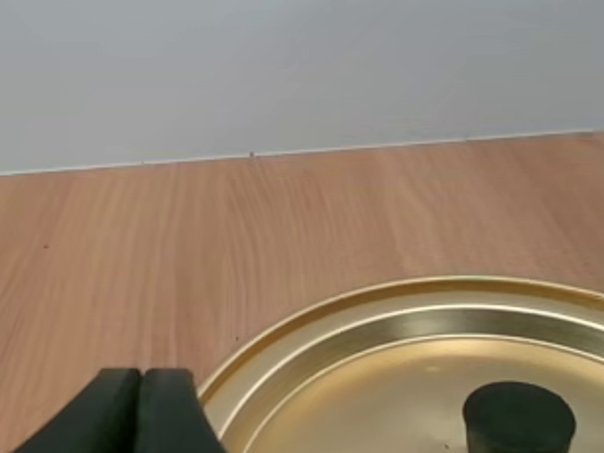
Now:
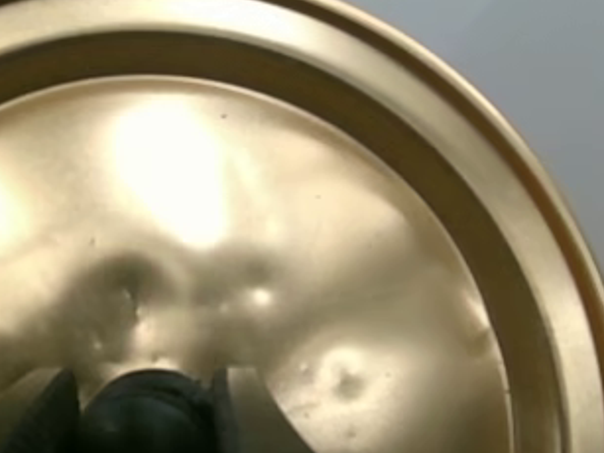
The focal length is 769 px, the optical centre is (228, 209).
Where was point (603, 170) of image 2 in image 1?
out of view
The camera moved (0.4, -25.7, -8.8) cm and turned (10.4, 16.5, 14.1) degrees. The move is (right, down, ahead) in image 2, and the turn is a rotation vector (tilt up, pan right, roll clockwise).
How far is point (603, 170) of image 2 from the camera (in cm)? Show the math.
Match in image 1: out of view, so can't triangulate
Estimated depth ~ 60.2 cm
